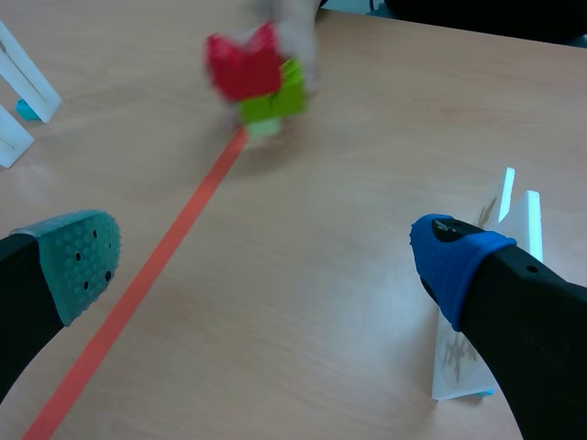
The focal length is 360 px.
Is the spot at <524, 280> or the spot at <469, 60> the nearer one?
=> Should be the spot at <524, 280>.
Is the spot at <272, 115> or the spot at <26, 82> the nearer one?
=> Should be the spot at <272, 115>.
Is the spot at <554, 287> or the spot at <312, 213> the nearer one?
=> Should be the spot at <554, 287>.
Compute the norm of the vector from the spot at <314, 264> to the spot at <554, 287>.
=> My estimate is 28 cm.
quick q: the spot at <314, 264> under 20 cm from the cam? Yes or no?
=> no
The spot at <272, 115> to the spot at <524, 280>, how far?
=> Roughly 33 cm in a straight line.
